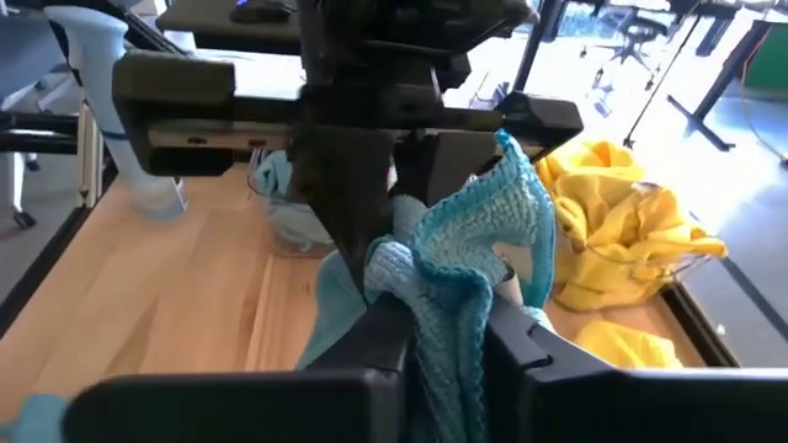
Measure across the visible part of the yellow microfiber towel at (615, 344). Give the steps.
Real span ≈ 11.4 cm
Endpoints: (577, 333), (681, 364)
Apparent span = √((681 − 577)² + (364 − 333)²) = 109 px
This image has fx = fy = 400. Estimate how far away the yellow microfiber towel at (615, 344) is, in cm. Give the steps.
Distance from the camera = focal length × real span / apparent span = 400 × 11.4 / 109 = 41.8 cm
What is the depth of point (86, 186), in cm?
51.2
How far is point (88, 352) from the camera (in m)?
0.376
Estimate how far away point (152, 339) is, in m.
0.392
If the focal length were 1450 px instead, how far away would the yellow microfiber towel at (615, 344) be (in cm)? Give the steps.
Distance from the camera = focal length × real span / apparent span = 1450 × 11.4 / 109 = 151.7 cm
